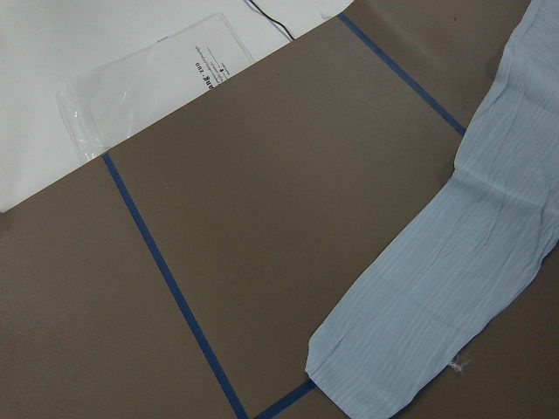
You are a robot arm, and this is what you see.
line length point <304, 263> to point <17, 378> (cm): 35.1
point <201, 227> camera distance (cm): 50.4
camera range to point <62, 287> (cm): 49.5
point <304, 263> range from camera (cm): 47.0
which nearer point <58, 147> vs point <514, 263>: point <514, 263>
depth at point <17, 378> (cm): 45.9
